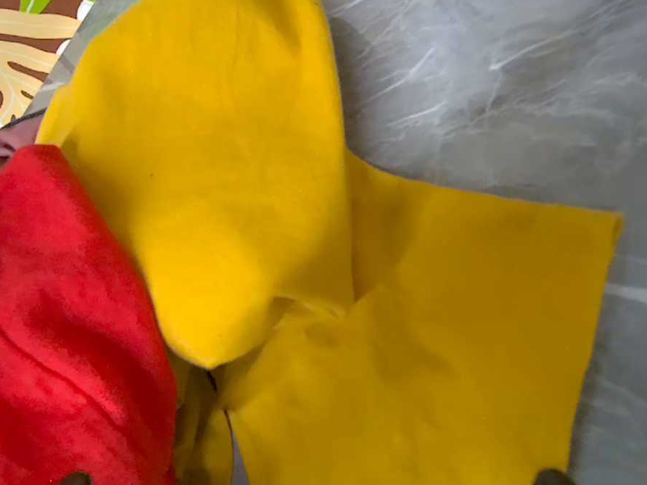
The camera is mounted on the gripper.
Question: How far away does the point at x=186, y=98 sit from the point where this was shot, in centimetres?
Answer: It's 18.4 centimetres away.

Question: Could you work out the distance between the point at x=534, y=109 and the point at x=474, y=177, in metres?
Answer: 0.028 metres

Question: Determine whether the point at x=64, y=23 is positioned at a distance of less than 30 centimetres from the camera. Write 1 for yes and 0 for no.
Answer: 0

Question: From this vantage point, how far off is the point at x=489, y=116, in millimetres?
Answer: Depth: 174 millimetres.

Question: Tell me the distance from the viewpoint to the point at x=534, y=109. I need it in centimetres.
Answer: I'd say 16.5 centimetres.

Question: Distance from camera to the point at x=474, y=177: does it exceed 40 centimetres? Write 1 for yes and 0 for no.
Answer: 0

